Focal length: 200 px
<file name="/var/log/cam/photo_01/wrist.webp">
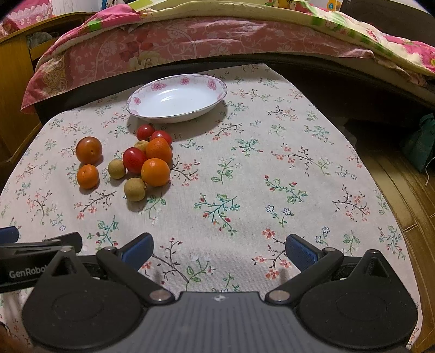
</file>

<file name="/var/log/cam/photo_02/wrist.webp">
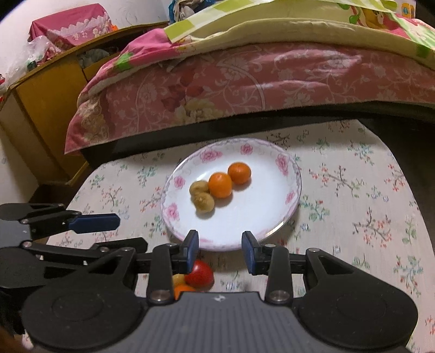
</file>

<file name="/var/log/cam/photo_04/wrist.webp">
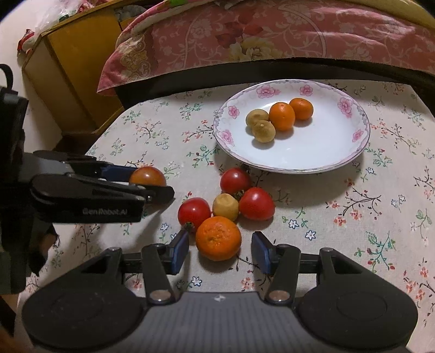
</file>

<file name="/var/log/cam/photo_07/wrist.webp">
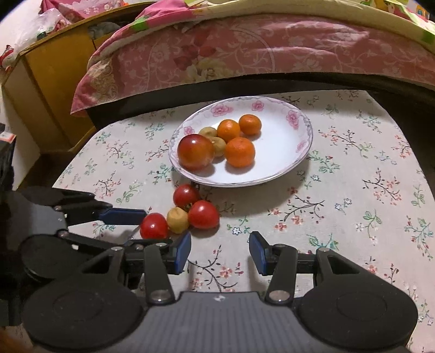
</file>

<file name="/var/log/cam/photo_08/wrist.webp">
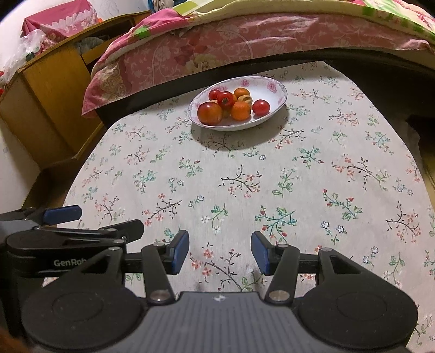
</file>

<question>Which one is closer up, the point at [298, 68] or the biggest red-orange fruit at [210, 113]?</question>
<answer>biggest red-orange fruit at [210, 113]</answer>
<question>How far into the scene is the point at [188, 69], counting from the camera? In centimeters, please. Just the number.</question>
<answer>40.7</answer>
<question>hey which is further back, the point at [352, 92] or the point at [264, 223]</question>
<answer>point at [352, 92]</answer>
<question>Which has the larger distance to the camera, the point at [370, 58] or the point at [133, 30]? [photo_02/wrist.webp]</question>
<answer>point at [133, 30]</answer>
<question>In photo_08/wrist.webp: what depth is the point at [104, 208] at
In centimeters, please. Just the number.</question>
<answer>29.6</answer>
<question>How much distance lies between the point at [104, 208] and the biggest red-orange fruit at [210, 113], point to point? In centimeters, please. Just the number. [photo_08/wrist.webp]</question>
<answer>23.5</answer>
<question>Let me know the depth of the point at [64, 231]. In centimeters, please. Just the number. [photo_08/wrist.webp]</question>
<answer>10.8</answer>
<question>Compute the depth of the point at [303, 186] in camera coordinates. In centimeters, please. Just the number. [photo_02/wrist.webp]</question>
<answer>25.9</answer>
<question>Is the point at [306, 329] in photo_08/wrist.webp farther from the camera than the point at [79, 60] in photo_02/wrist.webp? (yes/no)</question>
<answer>no</answer>
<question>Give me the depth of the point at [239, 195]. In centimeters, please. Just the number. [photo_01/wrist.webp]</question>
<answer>22.3</answer>
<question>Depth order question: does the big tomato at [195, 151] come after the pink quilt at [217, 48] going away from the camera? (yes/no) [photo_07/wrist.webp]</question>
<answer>no</answer>
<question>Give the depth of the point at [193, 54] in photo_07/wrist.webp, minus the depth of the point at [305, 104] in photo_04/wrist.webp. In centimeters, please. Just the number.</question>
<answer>7.7</answer>
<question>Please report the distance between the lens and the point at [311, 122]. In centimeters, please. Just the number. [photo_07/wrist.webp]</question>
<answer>27.9</answer>
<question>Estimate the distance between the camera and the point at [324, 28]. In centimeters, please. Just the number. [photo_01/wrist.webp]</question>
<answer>35.9</answer>
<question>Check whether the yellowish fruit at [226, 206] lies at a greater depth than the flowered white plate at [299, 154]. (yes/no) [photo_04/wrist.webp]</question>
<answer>no</answer>
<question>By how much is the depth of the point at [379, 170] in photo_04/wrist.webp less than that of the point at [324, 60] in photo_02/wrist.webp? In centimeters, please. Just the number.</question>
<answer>5.8</answer>
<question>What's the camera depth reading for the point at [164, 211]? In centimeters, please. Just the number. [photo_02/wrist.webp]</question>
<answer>24.6</answer>
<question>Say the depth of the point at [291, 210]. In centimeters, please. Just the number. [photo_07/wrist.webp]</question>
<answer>19.7</answer>
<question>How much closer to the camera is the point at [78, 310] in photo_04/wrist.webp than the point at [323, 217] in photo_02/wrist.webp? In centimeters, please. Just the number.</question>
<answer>18.3</answer>
